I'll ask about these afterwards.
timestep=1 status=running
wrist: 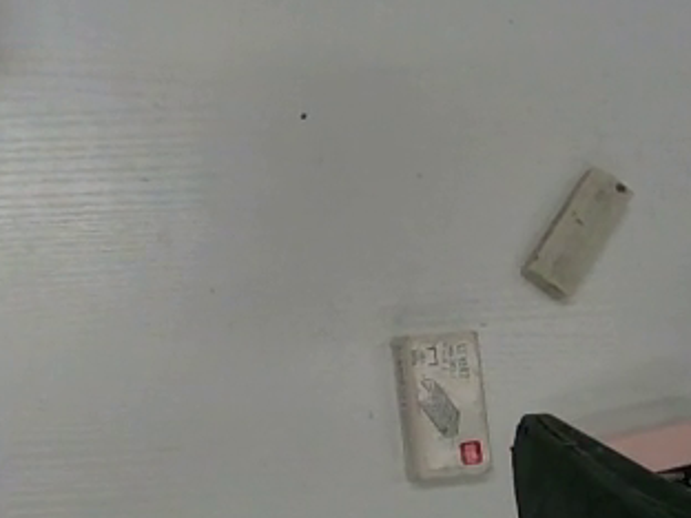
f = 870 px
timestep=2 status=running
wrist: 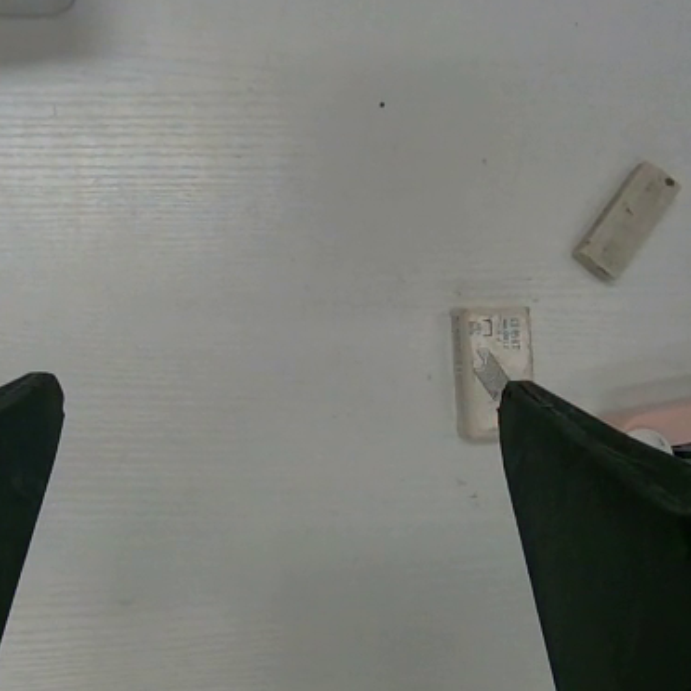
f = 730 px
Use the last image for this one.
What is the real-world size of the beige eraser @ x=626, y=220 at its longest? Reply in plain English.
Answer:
About 5.7 cm.
